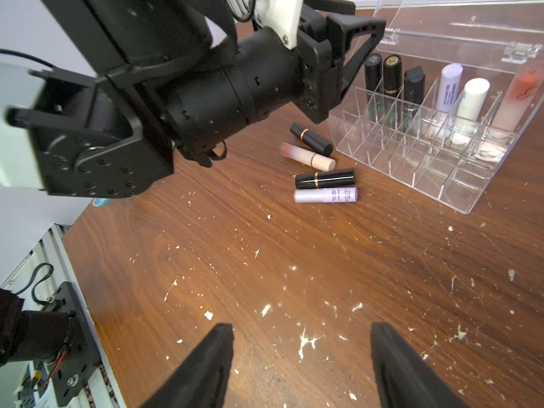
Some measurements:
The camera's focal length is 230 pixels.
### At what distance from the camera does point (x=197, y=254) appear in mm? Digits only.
363

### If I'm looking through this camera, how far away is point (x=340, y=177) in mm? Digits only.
285

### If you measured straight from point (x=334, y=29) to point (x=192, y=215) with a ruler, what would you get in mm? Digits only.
327

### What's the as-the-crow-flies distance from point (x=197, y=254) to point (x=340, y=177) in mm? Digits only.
241

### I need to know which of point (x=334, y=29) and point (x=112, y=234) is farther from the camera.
point (x=112, y=234)

